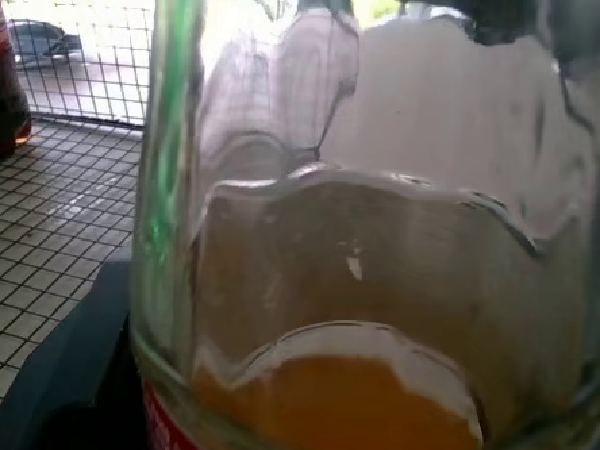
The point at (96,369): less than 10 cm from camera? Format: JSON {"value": true}
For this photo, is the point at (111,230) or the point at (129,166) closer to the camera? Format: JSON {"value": "point at (111,230)"}
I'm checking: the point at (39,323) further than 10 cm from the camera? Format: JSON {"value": true}
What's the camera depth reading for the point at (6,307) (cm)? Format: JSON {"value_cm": 22.8}
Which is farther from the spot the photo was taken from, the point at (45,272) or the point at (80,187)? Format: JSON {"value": "point at (80,187)"}
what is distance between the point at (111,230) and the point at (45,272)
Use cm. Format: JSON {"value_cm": 3.9}
